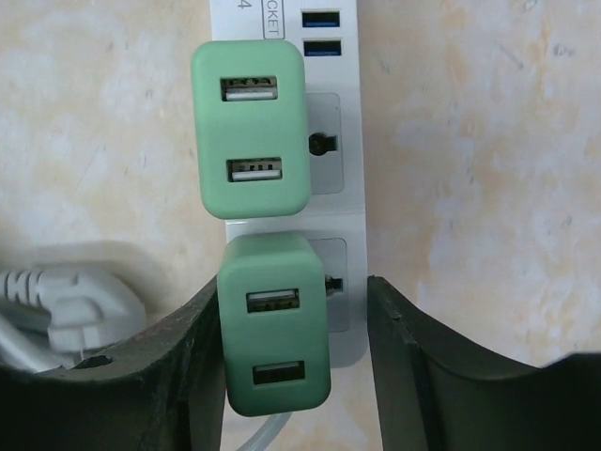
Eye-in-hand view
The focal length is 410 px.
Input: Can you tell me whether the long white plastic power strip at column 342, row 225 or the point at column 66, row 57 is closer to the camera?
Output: long white plastic power strip at column 342, row 225
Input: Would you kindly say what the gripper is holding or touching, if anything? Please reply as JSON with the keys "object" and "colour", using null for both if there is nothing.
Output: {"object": "USB charger plug", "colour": "green"}
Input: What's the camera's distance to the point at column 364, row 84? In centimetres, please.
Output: 17.2
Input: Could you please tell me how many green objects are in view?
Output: Two
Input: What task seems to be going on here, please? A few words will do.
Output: Plugging in or unplugging a charger at a power strip
